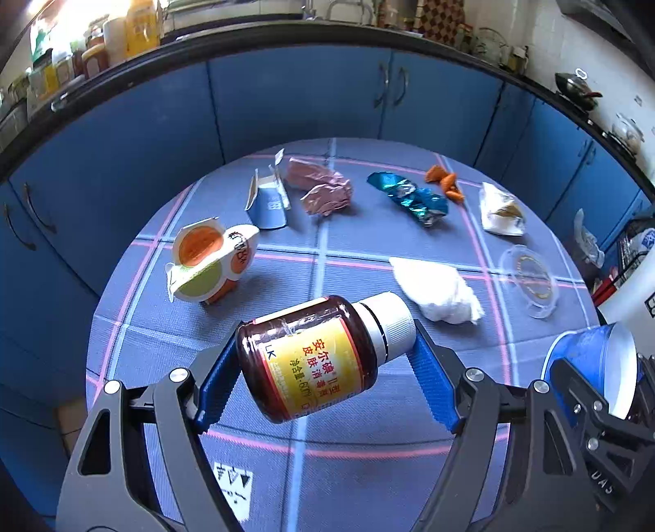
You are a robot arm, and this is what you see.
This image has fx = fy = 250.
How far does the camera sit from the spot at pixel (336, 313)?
3.5 inches
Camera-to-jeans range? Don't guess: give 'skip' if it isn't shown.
skip
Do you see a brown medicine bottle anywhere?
yes
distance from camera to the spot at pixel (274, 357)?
3.1 inches
